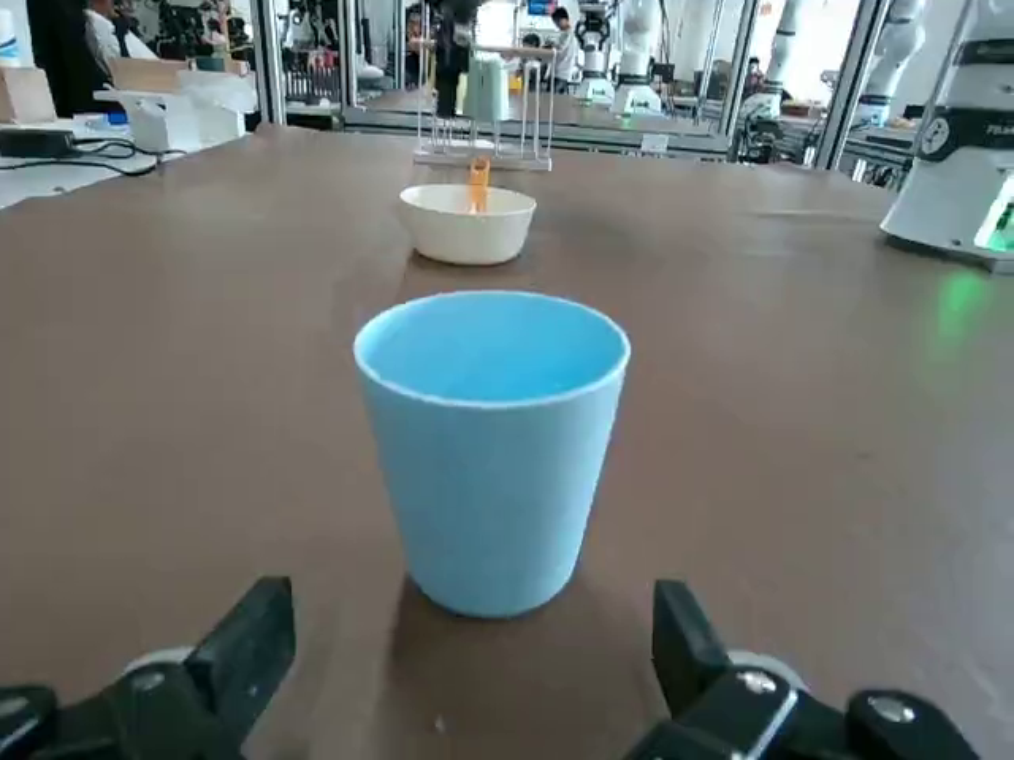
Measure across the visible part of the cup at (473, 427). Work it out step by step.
Physical size ~ 10.1 cm
Opposite edges: (432, 599), (506, 291)
Size in the image = sqrt((506 - 432)**2 + (599 - 291)**2) = 317 px
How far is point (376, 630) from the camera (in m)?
0.185
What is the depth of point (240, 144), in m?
1.054
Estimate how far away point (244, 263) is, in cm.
48.6
